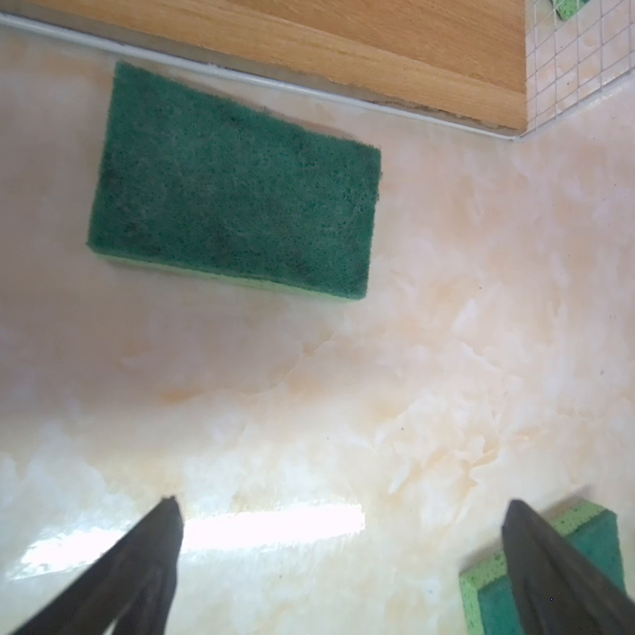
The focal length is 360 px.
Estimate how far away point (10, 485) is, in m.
0.135
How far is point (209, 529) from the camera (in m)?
0.160
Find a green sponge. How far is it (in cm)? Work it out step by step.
Location: (233, 194)
Edge pixels: (102, 157), (374, 209)
Size in the image = √((374 − 102)² + (209 − 157)²) = 277 px
Physical size ≈ 11.1 cm
Depth = focal length × physical size / size in the image = 360 × 11.1 / 277 = 14.4 cm
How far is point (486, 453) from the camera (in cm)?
22.0
